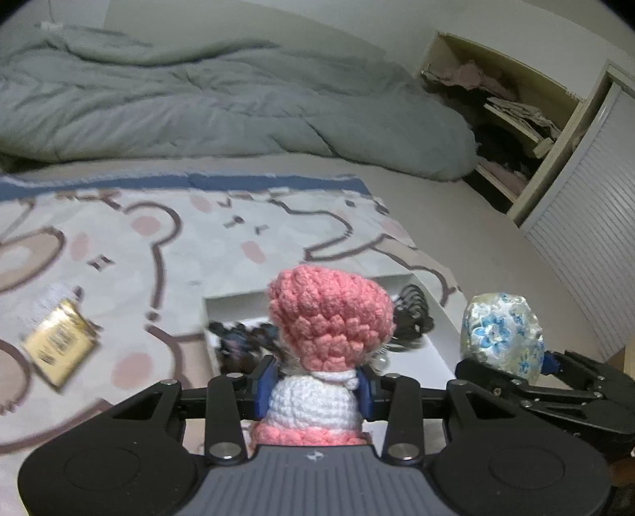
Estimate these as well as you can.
From the cartoon-print blanket seen at [174, 248], how far is the black hair clip seen at [412, 316]?
a) 7.9 inches b) 22.0 inches c) 4.8 inches d) 13.2 inches
Answer:
d)
Camera-to-black hair clip seen at [412, 316] range?
a) 14.9 inches b) 21.3 inches c) 30.4 inches
Answer:
a)
What is the true 3D distance from the gold packet seen at [58, 347] to pixel [401, 308]?
a) 16.3 inches b) 9.2 inches
Answer:
a)
What's the difference between how far pixel [228, 93] is and how far the white box seen at [234, 306] is from the camera?
a) 14.8 inches b) 24.6 inches c) 40.9 inches
Answer:
a)
From where this photo was taken, how far away is the cartoon-print blanket seen at [174, 248]?
a) 5.7 inches b) 15.2 inches c) 9.3 inches d) 3.5 inches
Answer:
b)
